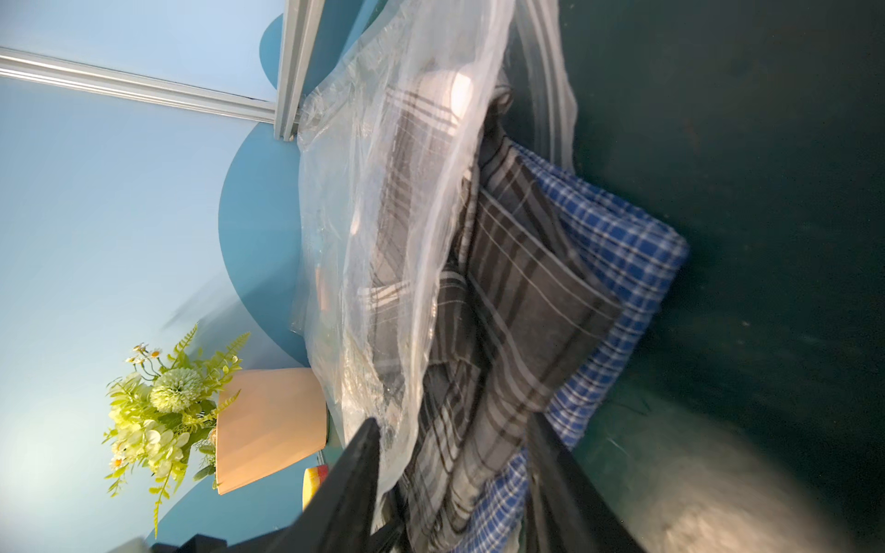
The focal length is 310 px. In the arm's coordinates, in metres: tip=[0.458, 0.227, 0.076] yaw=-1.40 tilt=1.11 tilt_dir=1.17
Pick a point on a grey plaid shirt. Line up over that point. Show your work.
Grey plaid shirt: pixel (527, 312)
Where the gripper would land: (515, 422)
Error right in the image ≈ 0.005 m
Error up in the image ≈ 0.038 m
Image right, in the arm's axes = (cos(yaw), sin(yaw)) = (cos(-1.40), sin(-1.40)) = (0.170, -0.985)
Image up, in the arm's axes = (-sin(yaw), cos(yaw)) = (0.985, 0.170)
Move = error right * image right + error up * image up = 0.005 * (0.170, -0.985) + 0.038 * (0.985, 0.170) = (0.038, 0.002) m
Target = tip + move = (0.458, 0.227) + (0.038, 0.002) = (0.496, 0.229) m
Distance to move = sqrt(0.038^2 + 0.002^2) = 0.038 m
Lined up already (within 0.02 m)? 0.038 >= 0.02, so no
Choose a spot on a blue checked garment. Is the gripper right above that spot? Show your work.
Blue checked garment: pixel (634, 252)
Where the gripper would land: (515, 422)
Error right in the image ≈ 0.034 m
Error up in the image ≈ 0.055 m
Image right, in the arm's axes = (cos(yaw), sin(yaw)) = (cos(-1.40), sin(-1.40)) = (0.170, -0.985)
Image up, in the arm's axes = (-sin(yaw), cos(yaw)) = (0.985, 0.170)
Move = error right * image right + error up * image up = 0.034 * (0.170, -0.985) + 0.055 * (0.985, 0.170) = (0.060, -0.024) m
Target = tip + move = (0.458, 0.227) + (0.060, -0.024) = (0.518, 0.203) m
Distance to move = sqrt(0.060^2 + (-0.024)^2) = 0.065 m
Lined up (within 0.02 m)? 0.065 >= 0.02, so no
